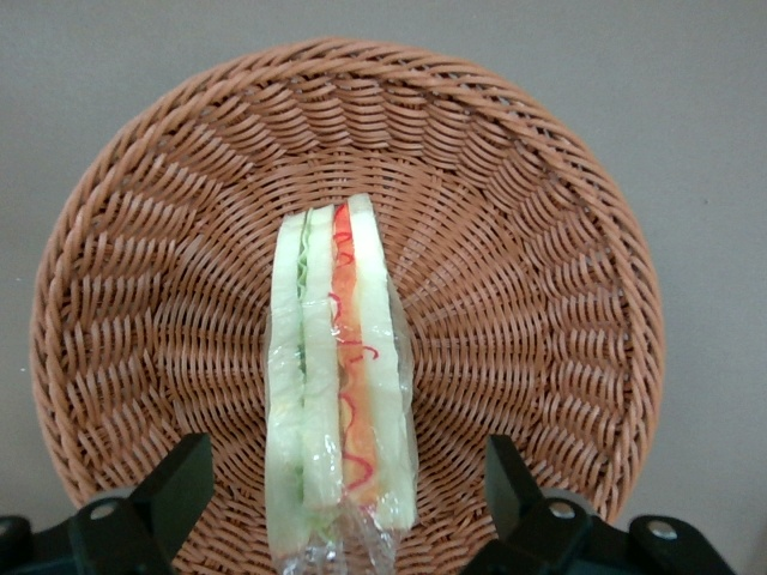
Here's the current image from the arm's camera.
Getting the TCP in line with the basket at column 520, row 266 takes 85 millimetres to the right and 52 millimetres up.
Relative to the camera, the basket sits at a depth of 252 millimetres.
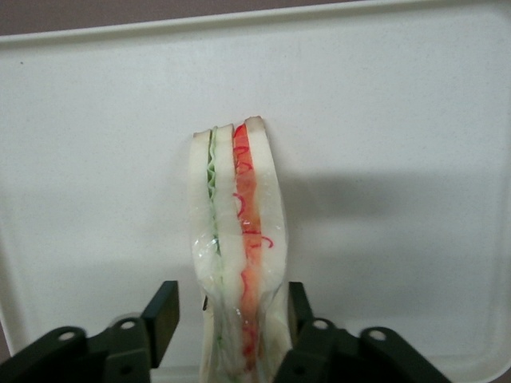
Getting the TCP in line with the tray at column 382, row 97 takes 93 millimetres to the right and 108 millimetres up.
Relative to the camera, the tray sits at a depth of 199 millimetres.
